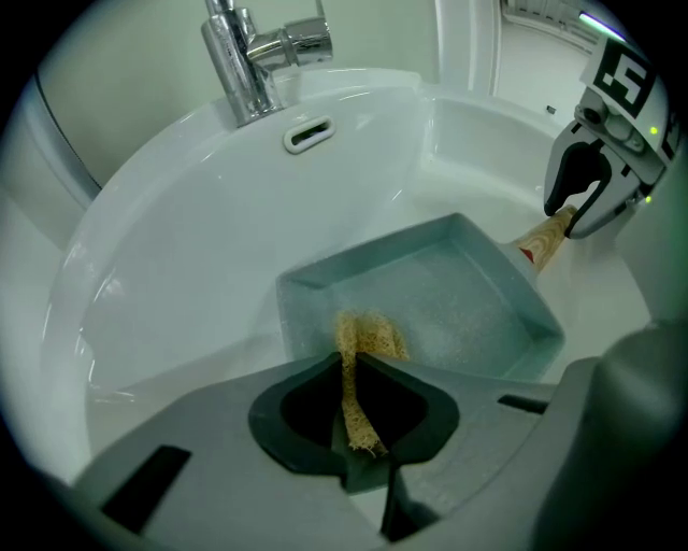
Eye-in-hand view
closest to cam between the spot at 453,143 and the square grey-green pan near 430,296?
The square grey-green pan near 430,296 is closer to the camera.
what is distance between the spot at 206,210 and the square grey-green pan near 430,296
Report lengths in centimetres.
Approximately 18.9cm.
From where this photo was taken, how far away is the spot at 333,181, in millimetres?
I'd estimate 141mm.
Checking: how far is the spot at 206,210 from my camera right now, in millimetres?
The spot at 206,210 sits about 81mm away.
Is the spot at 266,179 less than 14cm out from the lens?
Yes.
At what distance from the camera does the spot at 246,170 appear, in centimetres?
8.9cm, roughly.
